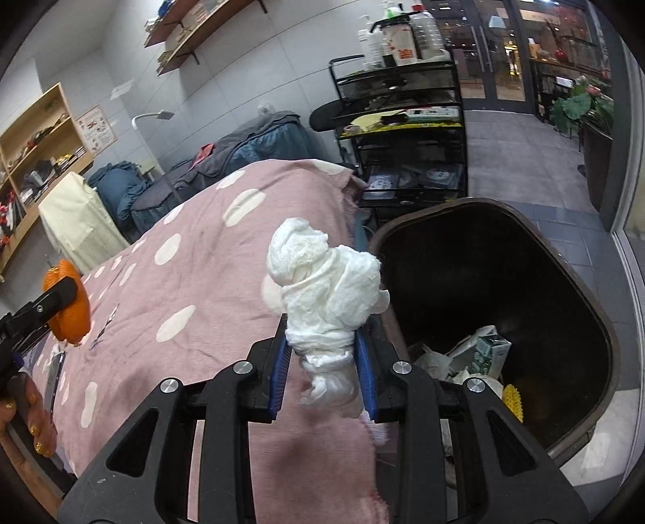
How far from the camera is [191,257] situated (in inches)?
13.86

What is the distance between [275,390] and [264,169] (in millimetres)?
423

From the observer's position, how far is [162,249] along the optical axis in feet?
1.319

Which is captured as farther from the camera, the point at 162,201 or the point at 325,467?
the point at 162,201

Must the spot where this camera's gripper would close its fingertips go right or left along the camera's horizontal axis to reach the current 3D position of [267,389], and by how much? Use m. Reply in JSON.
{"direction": "left", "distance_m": 0.019}

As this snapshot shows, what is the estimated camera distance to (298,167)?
39.7cm

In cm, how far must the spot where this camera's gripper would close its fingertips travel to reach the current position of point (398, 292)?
23.2

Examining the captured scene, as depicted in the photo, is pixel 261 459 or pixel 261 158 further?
pixel 261 158

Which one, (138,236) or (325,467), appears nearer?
(325,467)

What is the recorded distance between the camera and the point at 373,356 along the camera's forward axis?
0.085m

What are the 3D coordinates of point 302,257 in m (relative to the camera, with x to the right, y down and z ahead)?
(-0.008, -0.001, 0.100)

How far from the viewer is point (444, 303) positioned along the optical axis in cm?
38.3

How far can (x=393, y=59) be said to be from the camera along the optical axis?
0.483m

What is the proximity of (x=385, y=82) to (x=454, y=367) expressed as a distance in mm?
684

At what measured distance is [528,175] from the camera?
4.520ft

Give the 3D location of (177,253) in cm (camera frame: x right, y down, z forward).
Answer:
(-24.8, -1.2, 37.2)

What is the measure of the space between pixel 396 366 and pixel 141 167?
311.4 cm

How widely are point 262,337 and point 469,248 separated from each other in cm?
29.5

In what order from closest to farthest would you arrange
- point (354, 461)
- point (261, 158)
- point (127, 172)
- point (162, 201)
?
point (354, 461), point (261, 158), point (162, 201), point (127, 172)

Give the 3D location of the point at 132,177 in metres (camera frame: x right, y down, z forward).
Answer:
(-2.019, -0.887, 1.939)

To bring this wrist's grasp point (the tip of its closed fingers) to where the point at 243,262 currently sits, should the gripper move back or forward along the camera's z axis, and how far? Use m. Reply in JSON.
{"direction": "forward", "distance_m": 0.112}

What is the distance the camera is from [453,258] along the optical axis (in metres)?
0.321

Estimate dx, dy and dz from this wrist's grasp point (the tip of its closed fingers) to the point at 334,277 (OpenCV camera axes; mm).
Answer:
(3, -30, -29)

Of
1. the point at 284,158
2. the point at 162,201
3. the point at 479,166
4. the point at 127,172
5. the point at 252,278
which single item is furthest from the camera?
the point at 127,172

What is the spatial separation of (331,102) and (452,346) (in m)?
1.047

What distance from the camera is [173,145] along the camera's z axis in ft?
6.411

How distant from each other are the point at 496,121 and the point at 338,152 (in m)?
2.717
